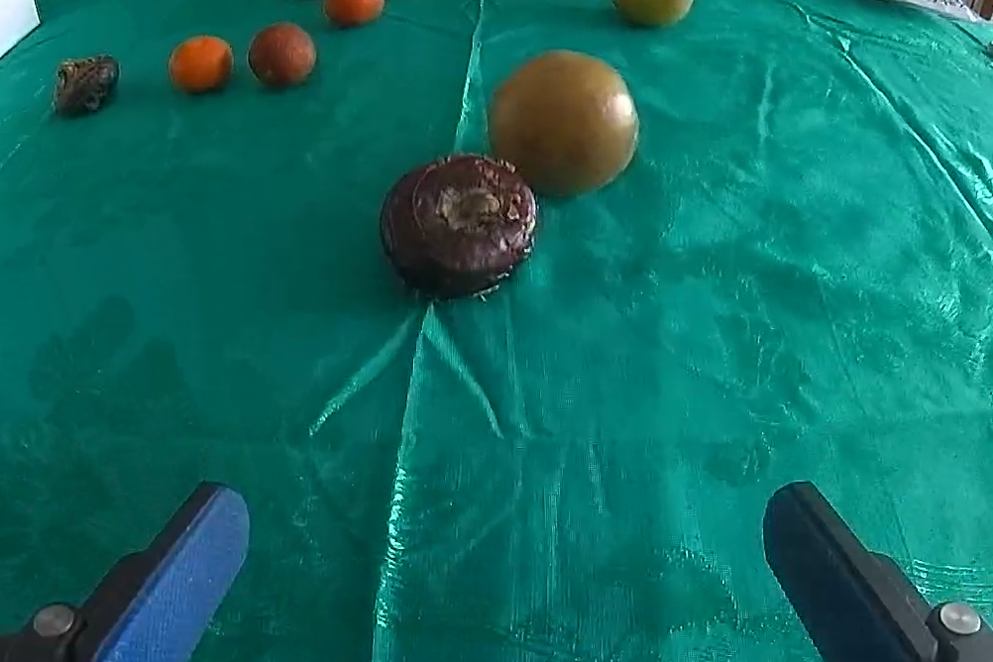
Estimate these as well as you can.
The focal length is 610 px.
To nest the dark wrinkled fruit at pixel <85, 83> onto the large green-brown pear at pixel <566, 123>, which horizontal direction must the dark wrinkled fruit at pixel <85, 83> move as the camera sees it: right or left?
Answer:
right
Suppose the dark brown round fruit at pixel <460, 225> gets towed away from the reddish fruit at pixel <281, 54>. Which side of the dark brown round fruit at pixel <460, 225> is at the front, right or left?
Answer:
right
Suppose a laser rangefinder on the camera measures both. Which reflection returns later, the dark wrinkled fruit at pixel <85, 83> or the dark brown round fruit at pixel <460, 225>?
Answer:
the dark wrinkled fruit
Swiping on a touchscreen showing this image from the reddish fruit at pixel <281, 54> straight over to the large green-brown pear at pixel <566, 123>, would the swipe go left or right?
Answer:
right
